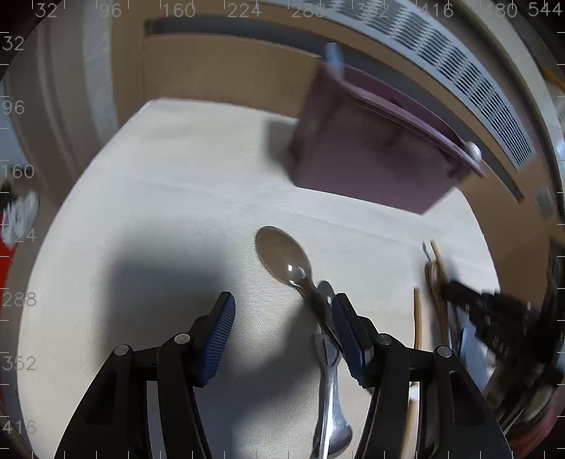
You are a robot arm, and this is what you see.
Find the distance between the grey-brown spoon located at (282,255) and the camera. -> 14.7 cm.
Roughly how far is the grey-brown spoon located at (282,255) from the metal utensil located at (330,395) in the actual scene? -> 10.0 cm.
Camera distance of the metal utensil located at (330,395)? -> 10.9 cm.
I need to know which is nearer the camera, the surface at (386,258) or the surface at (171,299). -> The surface at (171,299).
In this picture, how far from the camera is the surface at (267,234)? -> 15.3 cm.
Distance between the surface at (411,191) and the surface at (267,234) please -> 15.3 cm.
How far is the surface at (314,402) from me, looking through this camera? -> 10.5 cm.
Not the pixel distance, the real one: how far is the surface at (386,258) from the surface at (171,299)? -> 17.0 cm.
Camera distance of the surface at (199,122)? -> 19.6 cm.
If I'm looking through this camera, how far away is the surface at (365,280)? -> 15.9 cm.
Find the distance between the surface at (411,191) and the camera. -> 19.0 cm.
